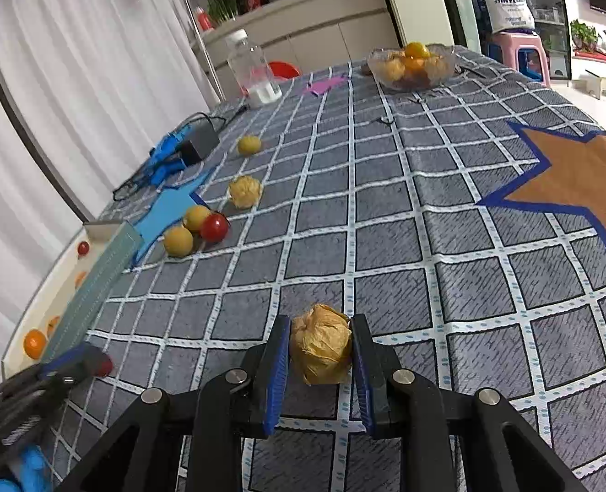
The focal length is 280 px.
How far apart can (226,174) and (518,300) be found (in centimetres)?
30.5

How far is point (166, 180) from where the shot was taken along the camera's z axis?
40.5 centimetres

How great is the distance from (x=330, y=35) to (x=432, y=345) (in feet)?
5.27

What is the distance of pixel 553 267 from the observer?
0.332 feet

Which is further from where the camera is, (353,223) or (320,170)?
(320,170)

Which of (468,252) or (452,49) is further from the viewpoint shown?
(452,49)

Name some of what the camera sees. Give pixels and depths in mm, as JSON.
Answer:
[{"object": "papery husked berry", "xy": [321, 343], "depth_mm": 101}]

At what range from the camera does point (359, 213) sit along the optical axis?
183 millimetres

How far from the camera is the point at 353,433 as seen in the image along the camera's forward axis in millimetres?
96

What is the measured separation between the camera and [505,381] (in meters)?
0.08

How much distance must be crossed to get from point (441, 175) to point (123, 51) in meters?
1.43

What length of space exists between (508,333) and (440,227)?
73 millimetres

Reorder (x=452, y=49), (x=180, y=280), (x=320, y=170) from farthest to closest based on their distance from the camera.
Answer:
(x=452, y=49), (x=320, y=170), (x=180, y=280)

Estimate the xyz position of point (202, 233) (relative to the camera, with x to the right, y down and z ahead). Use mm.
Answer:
(-82, -10, 219)

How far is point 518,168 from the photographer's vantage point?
0.15 m

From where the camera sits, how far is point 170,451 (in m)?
0.05

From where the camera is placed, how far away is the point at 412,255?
0.471 feet

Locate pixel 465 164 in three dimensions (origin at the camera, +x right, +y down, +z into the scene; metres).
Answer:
(0.118, -0.061, 0.177)
